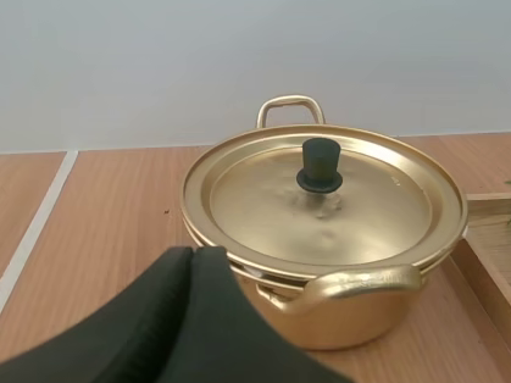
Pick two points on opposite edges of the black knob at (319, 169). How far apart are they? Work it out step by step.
Actual size: about 3.3 cm
Endpoints: (319, 138), (319, 193)
Apparent size = 193 - 138 = 55 px
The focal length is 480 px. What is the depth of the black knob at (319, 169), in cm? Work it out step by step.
Depth = focal length * actual size / apparent size = 480 * 3.3 / 55 = 28.8 cm
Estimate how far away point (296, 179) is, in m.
0.291
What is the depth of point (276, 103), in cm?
37.2
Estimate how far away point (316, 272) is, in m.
0.225
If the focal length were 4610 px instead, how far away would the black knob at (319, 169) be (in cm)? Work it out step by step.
Depth = focal length * actual size / apparent size = 4610 * 3.3 / 55 = 276.6 cm
